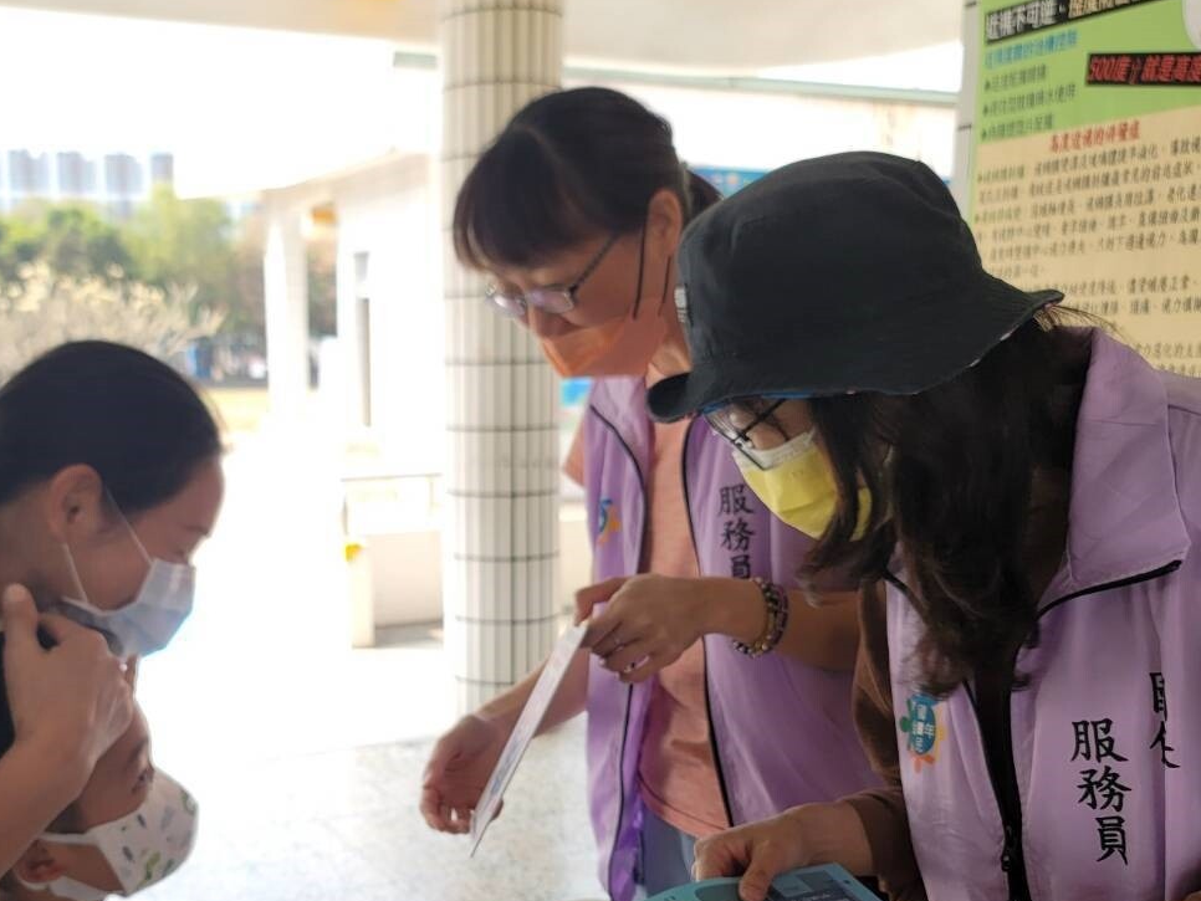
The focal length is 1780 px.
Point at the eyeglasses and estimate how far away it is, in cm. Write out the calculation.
Location: (548, 295)
Edge pixels: (499, 311), (622, 234)
Span in the image = sqrt((622 - 499)^2 + (311 - 234)^2) = 145 px
Real span ≈ 13.0 cm
Distance from the camera = focal length * real span / span in the image = 1780 * 13.0 / 145 = 159.6 cm
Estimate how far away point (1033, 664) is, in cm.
112.3
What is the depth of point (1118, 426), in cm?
106.2
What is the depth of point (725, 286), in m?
1.080
